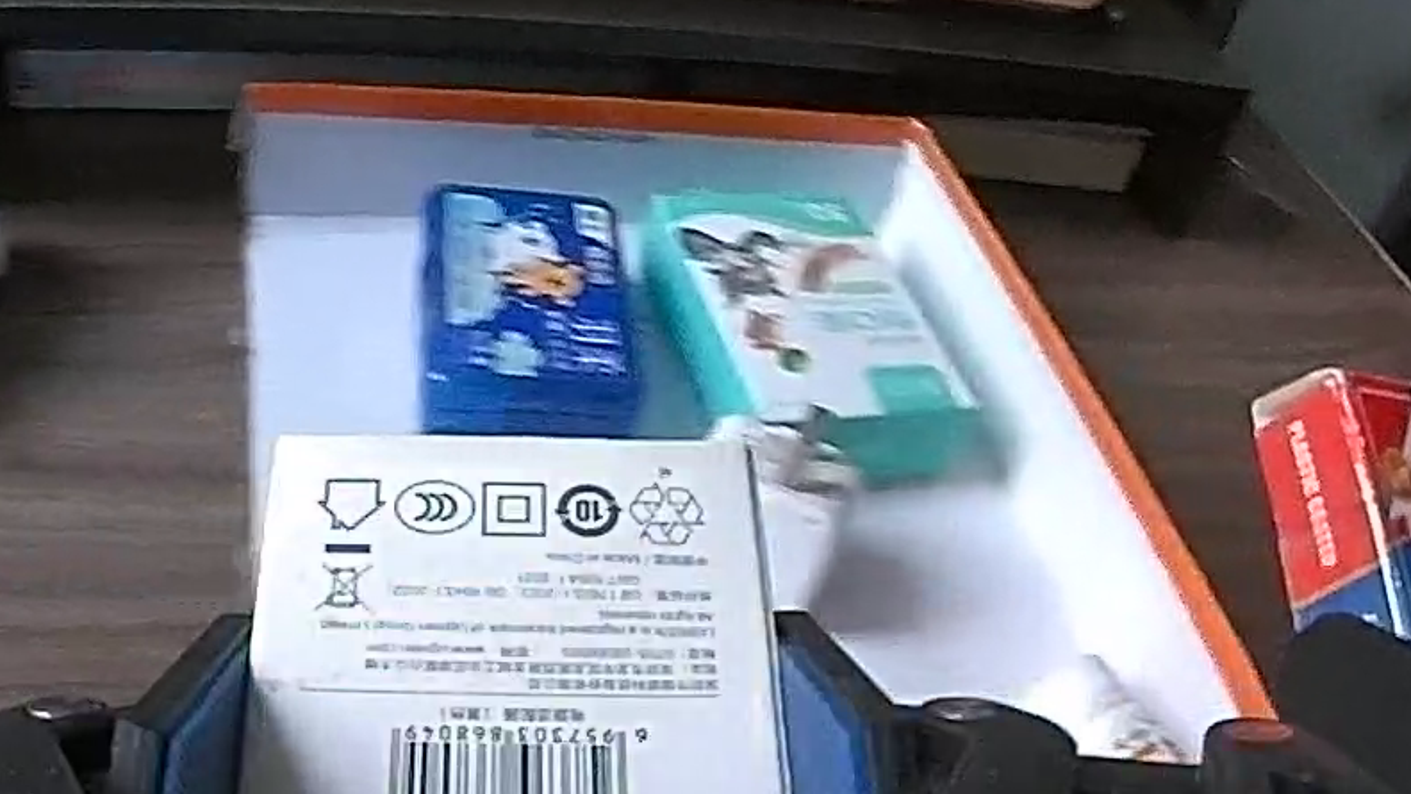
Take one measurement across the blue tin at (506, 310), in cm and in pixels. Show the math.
Actual size: about 5.8 cm
Edge pixels: (421, 308), (631, 313)
Apparent size = sqrt((631 - 421)^2 + (313 - 308)^2) = 210 px
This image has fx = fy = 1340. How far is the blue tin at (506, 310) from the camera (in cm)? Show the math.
Distance from the camera = focal length * actual size / apparent size = 1340 * 5.8 / 210 = 37.0 cm
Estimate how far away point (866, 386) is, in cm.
36.2
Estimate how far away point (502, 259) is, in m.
0.375
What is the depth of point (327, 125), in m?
0.409
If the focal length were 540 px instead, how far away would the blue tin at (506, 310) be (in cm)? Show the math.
Distance from the camera = focal length * actual size / apparent size = 540 * 5.8 / 210 = 14.9 cm
